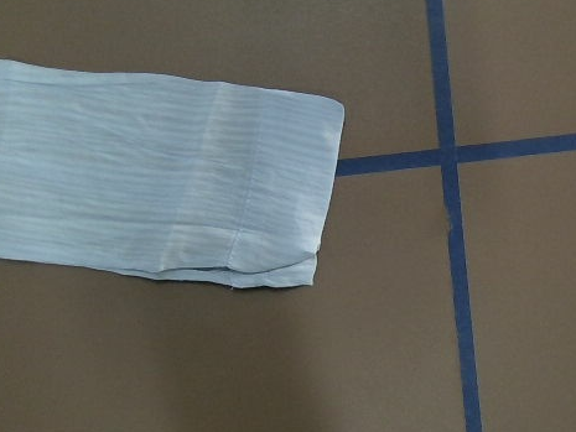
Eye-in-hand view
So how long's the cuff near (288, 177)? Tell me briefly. Looks like 0.107 m.
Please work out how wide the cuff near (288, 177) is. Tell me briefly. roughly 0.048 m
